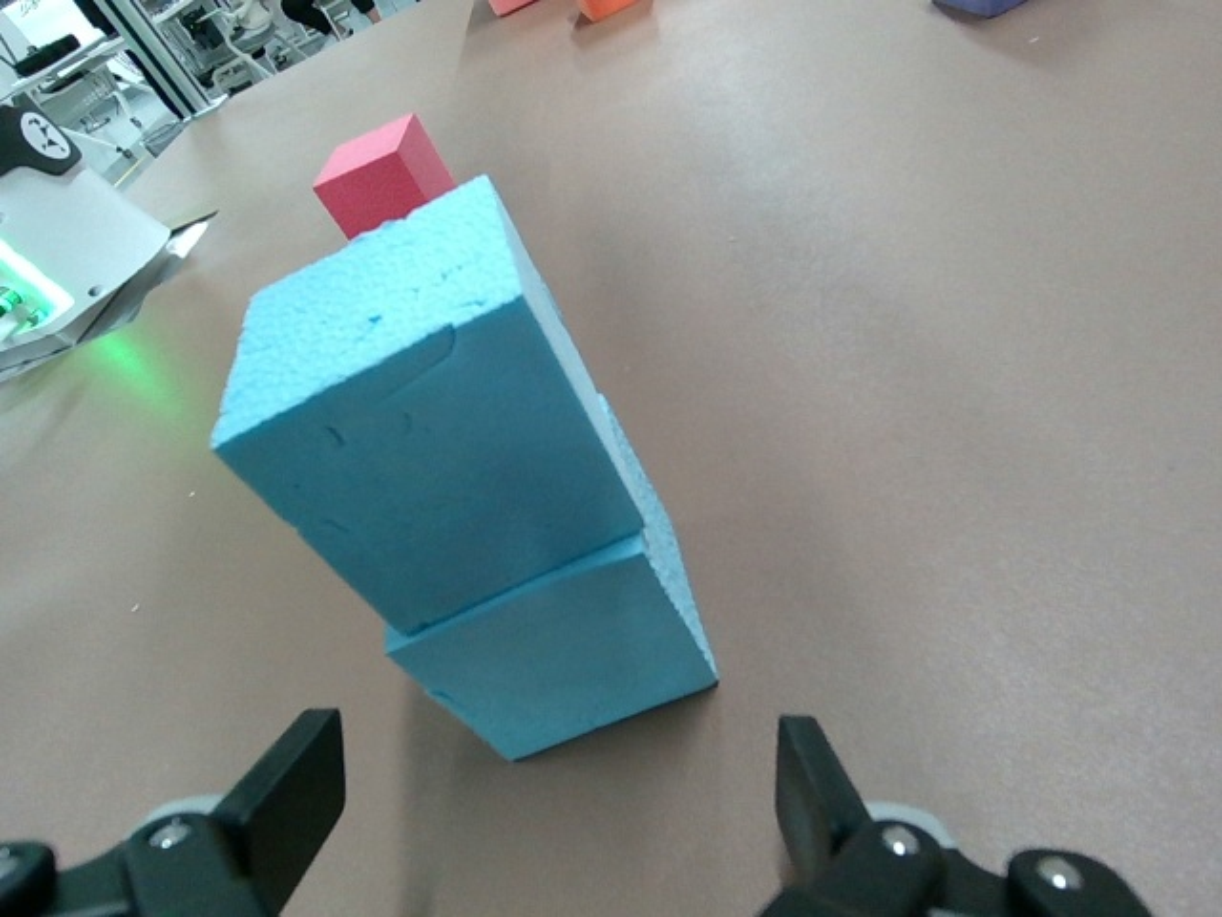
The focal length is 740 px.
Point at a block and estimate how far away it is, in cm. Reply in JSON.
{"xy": [388, 170], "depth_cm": 42.1}
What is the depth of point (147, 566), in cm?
33.2
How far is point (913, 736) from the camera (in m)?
0.17
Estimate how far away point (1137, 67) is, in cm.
30.9
